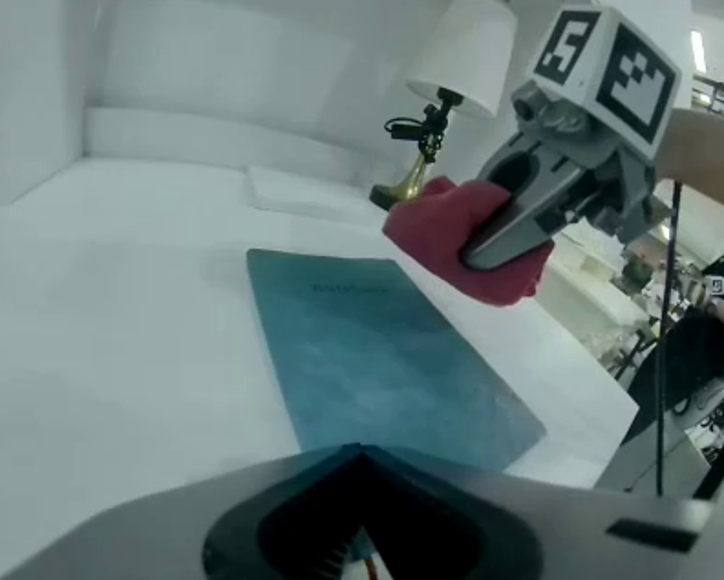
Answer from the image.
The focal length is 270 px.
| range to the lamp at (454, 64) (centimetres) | 34.5 |
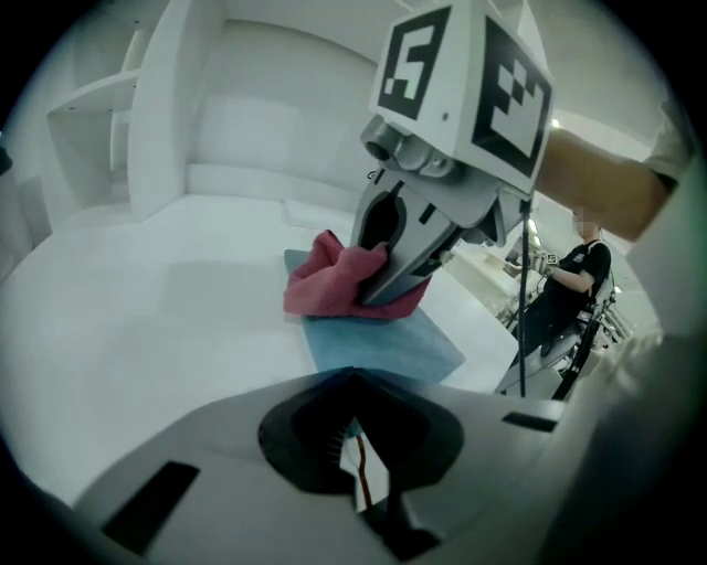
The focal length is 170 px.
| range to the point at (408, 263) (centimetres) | 9.9 |
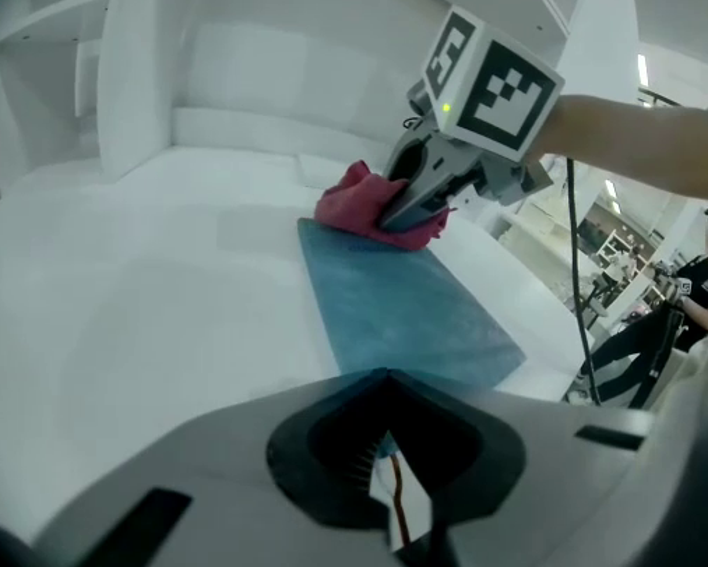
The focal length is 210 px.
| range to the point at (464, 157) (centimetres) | 11.5 |
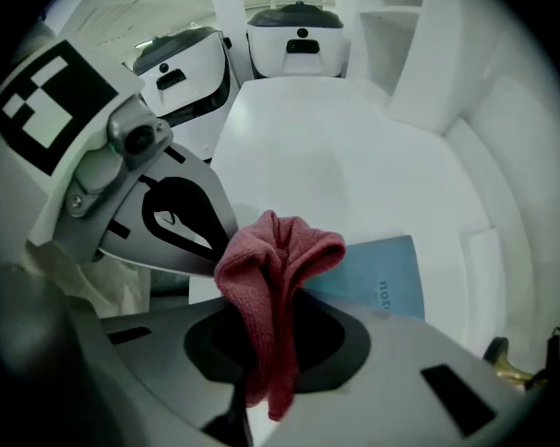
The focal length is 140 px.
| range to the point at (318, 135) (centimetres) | 20.9 |
